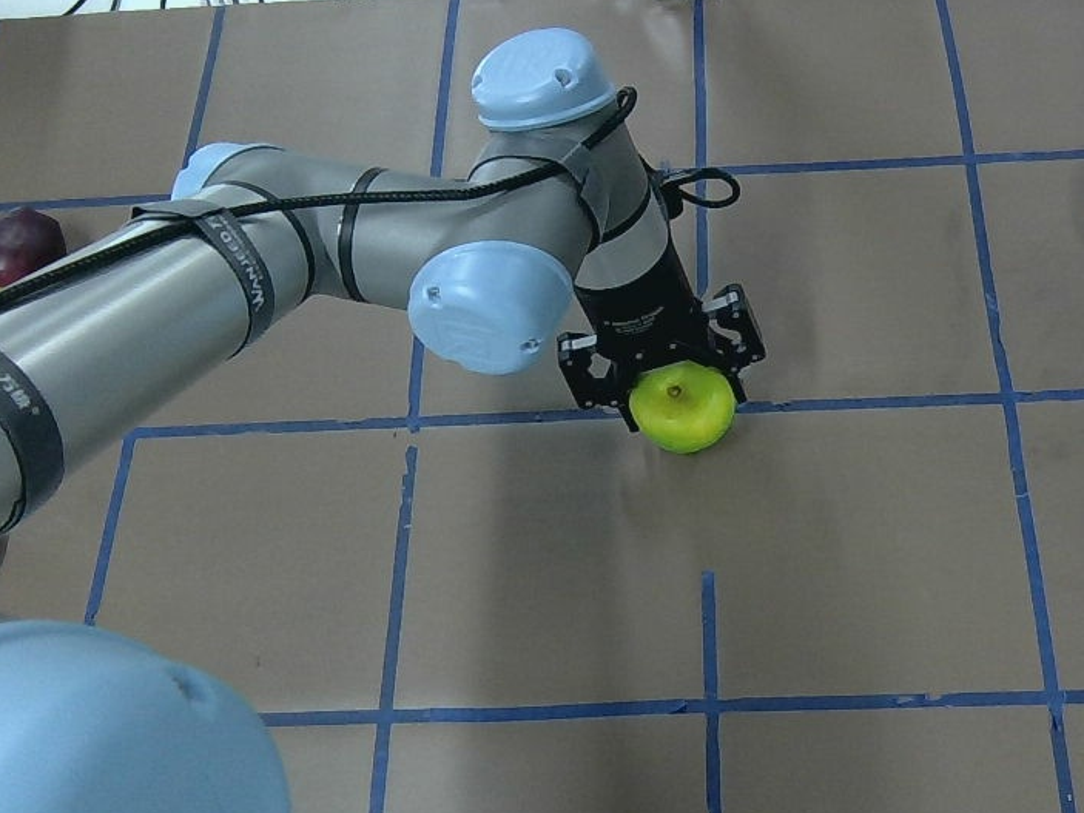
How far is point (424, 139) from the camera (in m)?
1.018
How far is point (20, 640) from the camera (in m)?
0.249
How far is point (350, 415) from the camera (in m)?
0.902
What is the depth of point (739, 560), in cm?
82.9
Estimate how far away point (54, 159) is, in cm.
103.5
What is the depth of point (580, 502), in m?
0.860
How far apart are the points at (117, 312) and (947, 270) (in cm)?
67.4
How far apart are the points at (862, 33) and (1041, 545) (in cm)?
52.7
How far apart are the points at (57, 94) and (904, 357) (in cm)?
86.2
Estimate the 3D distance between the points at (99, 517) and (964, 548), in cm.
69.0
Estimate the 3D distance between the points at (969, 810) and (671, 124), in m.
0.640
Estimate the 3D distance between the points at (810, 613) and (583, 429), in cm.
23.5
